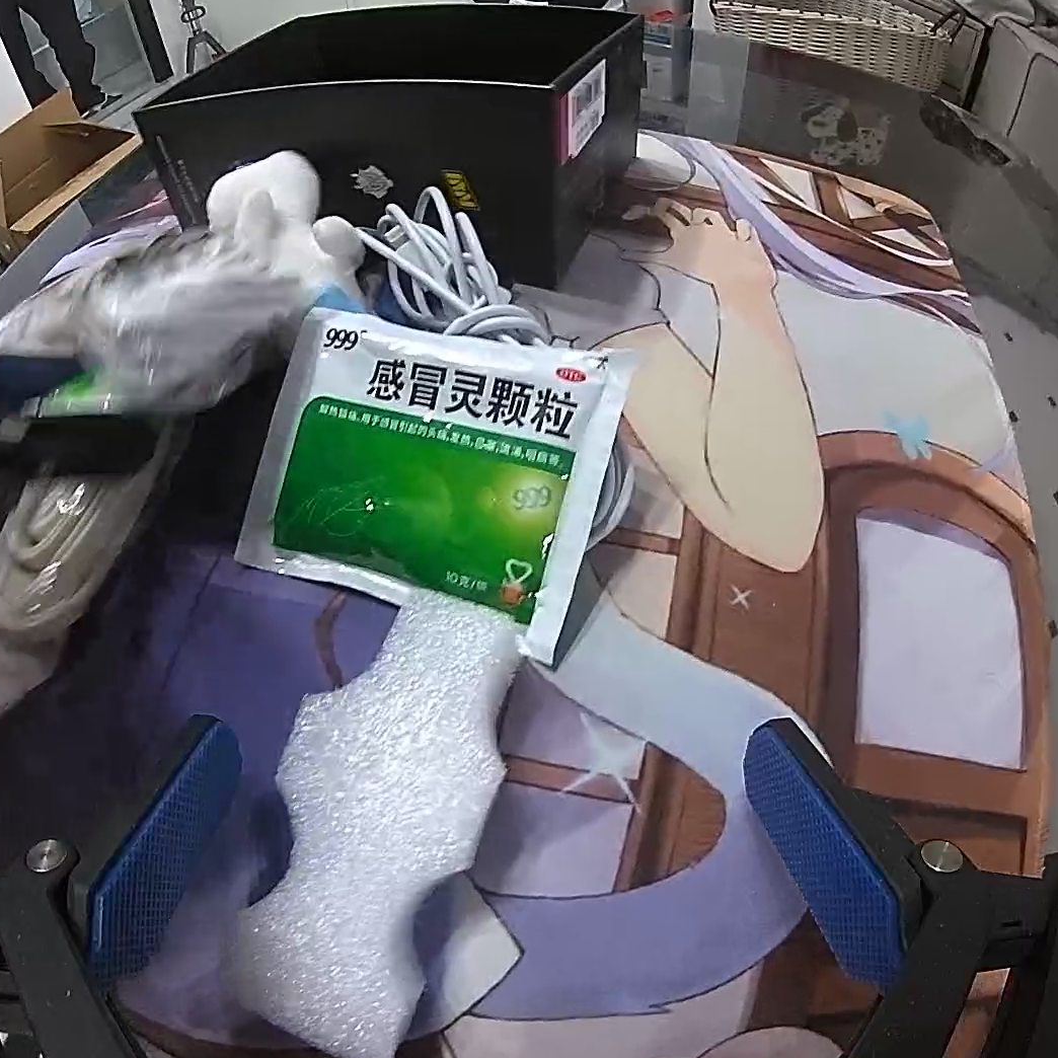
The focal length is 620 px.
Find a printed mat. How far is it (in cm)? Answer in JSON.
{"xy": [917, 560], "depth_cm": 13.9}
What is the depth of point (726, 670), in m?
0.131
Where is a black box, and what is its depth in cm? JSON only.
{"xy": [381, 115], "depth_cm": 15.0}
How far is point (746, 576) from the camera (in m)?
0.142
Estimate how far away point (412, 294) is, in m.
0.160
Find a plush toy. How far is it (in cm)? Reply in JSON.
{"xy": [271, 204], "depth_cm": 15.6}
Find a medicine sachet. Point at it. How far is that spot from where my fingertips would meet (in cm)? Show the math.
Where the fingertips would meet: at (496, 723), depth ≈ 12.9 cm
Medicine sachet: at (443, 468), depth ≈ 13.9 cm
Ahead = object depth − fingertip depth = 13.9 − 12.9 = 1.0 cm
Right of the fingertips ≈ -1.2 cm
Down from the fingertips ≈ -5.5 cm
Total distance = √(ahead² + right² + down²) = √(1.0² + (-1.2)² + (-5.5)²) = 5.7 cm
